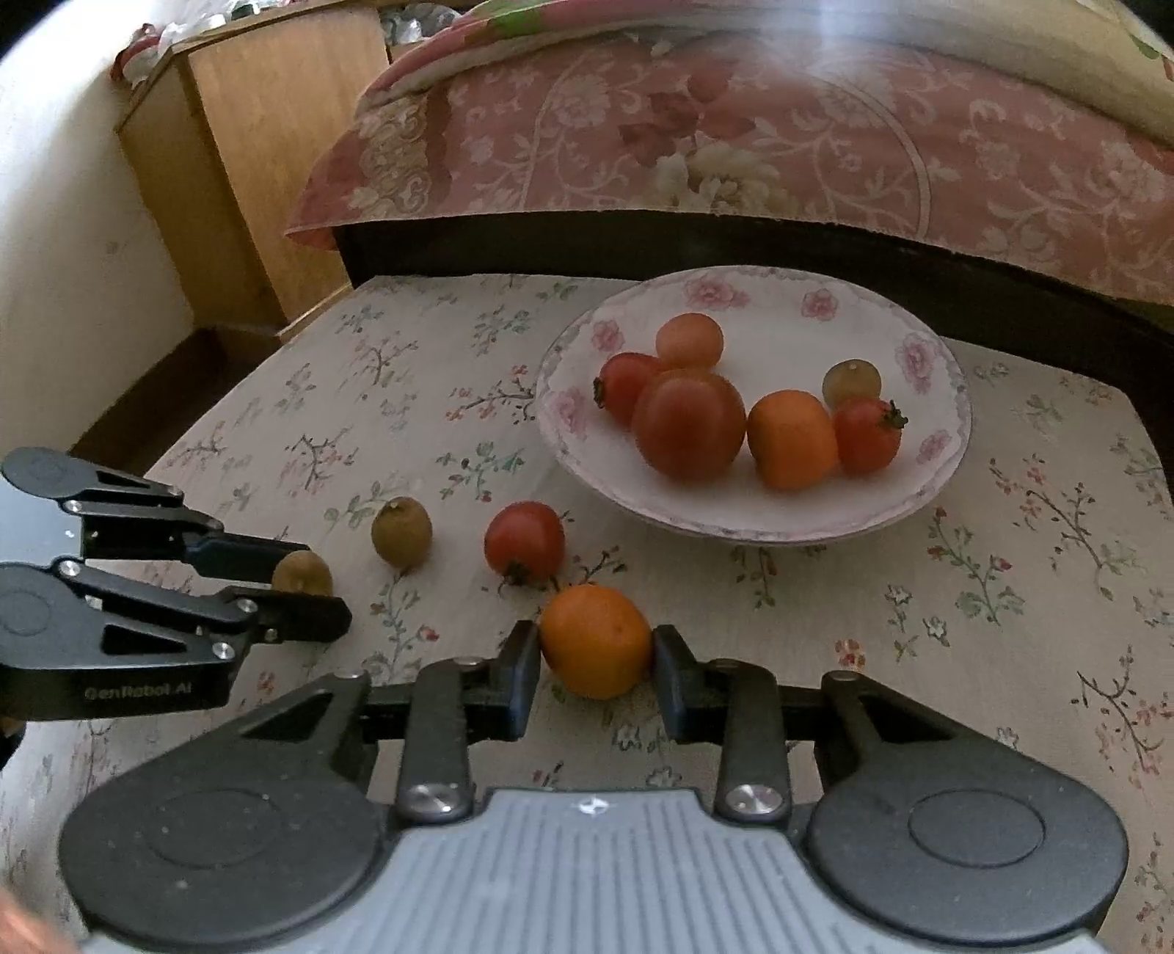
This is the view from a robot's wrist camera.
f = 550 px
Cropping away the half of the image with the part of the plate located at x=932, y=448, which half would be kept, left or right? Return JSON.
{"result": "left"}

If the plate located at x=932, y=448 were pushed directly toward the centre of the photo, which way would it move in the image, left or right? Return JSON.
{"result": "left"}

